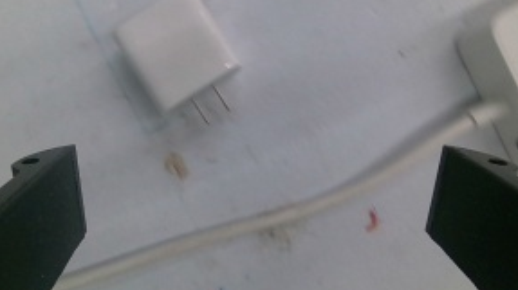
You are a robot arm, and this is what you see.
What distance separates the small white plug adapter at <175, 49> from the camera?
It's roughly 19cm from the lens.
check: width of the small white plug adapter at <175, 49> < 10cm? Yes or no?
Yes.
